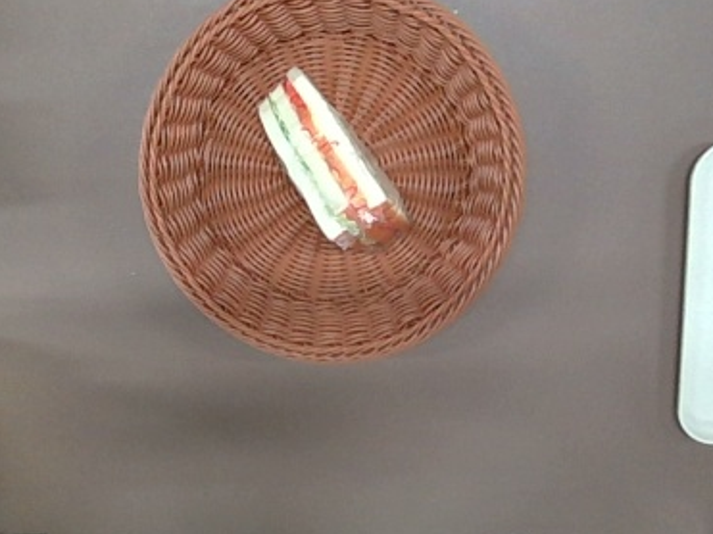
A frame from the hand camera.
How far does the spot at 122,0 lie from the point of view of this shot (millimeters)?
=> 598 millimeters
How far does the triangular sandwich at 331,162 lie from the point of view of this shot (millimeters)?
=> 520 millimeters
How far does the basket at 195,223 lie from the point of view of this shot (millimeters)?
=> 609 millimeters
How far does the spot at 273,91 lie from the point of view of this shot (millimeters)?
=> 602 millimeters
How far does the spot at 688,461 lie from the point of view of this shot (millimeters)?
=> 674 millimeters
